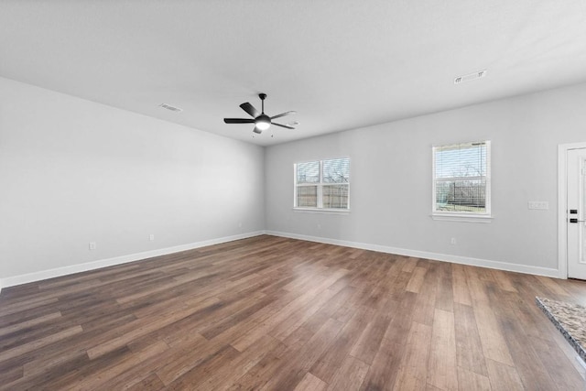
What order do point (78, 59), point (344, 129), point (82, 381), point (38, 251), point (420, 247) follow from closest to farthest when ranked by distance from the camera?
point (82, 381)
point (78, 59)
point (38, 251)
point (420, 247)
point (344, 129)

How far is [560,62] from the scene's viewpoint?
278 centimetres

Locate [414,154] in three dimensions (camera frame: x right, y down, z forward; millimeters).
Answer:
(2626, -892, 4691)

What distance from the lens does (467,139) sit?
13.5 feet

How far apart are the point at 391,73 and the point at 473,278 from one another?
3.38 m

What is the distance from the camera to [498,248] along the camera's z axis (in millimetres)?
3855

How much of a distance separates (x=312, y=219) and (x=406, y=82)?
4.08 m

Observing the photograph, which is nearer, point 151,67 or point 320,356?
point 320,356

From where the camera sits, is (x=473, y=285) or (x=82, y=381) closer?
(x=82, y=381)

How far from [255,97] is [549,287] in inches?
208

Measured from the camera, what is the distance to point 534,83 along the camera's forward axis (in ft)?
10.8

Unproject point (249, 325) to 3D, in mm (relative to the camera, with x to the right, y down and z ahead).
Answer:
(-449, 1341, 2236)

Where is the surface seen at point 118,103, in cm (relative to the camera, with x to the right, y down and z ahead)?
(-322, -171, 400)

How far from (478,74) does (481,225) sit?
103 inches

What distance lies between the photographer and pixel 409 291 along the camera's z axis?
2986 mm

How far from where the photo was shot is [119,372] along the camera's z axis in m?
1.65

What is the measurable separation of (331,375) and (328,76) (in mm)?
3377

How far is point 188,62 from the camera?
2781 millimetres

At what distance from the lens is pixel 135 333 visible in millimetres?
2115

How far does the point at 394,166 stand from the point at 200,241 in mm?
5112

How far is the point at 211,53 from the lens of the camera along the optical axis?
2592 mm

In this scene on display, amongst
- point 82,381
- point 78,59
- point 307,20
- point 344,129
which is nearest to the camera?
point 82,381
